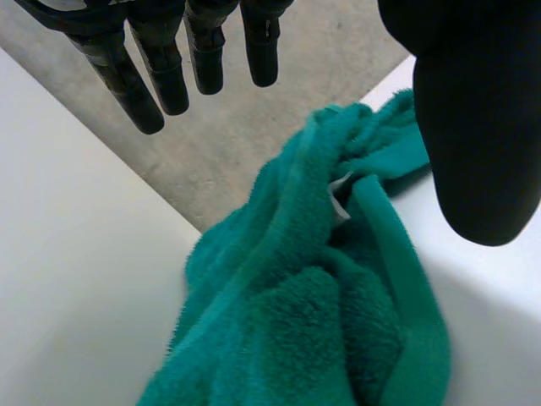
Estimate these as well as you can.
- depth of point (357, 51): 18 in
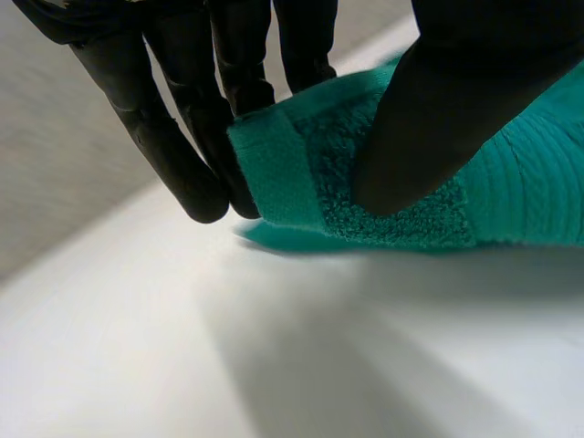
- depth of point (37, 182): 21 in
